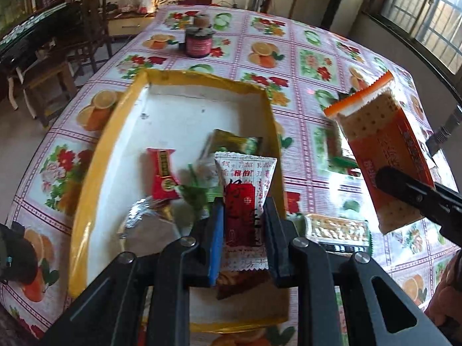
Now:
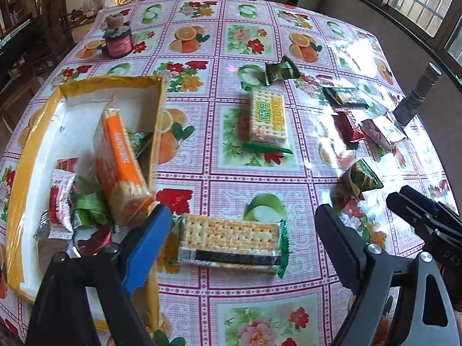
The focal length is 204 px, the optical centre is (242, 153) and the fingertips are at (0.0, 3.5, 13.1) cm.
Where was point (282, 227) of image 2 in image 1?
[368, 226]
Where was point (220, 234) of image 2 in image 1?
[332, 229]
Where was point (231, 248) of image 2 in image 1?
[341, 240]
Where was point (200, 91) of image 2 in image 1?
[289, 107]
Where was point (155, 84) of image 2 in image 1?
[257, 92]
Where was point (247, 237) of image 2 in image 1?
[349, 231]
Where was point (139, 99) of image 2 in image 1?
[235, 103]
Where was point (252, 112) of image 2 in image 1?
[337, 133]
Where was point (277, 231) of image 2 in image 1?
[366, 228]
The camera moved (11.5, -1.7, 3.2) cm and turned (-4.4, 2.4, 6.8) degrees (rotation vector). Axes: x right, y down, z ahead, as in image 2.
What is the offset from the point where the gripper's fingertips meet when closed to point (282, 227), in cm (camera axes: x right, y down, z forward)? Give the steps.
Same point in image 1: (368, 226)
Lens distortion: too large to triangulate
Depth ~ 18.5 cm
Right of the camera ~ 3.9 cm
Down from the camera ~ 7.1 cm
Offset = (right, down, depth) - fingertips = (3.9, 7.1, 18.5) - (0.0, 3.5, 13.1) = (3.9, 3.6, 5.4) cm
If I closed now, would that point be between the fingertips? no
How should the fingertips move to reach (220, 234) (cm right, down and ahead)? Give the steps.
Same point in image 1: (332, 229)
Lens distortion: too large to triangulate
Depth ~ 16.8 cm
Right of the camera ~ -1.9 cm
Down from the camera ~ 7.1 cm
Offset = (right, down, depth) - fingertips = (-1.9, 7.1, 16.8) - (0.0, 3.5, 13.1) = (-1.9, 3.6, 3.7) cm
If I closed now, would that point be between the fingertips? no
